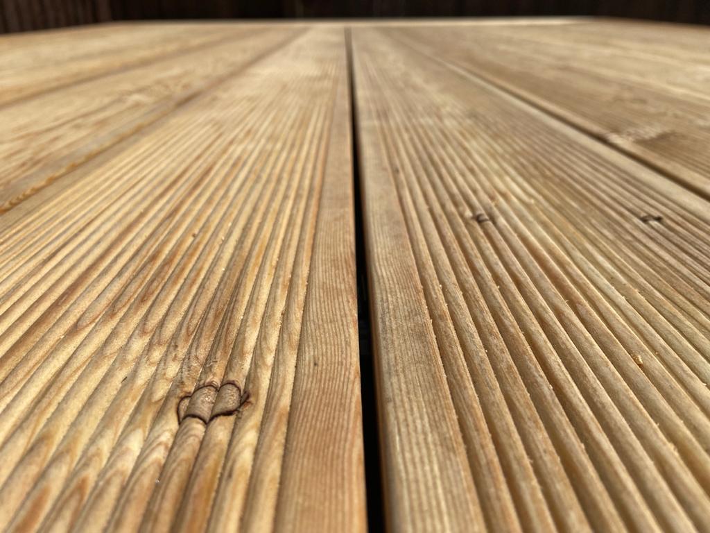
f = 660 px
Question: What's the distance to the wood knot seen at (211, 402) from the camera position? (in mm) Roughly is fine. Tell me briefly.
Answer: Its depth is about 138 mm.

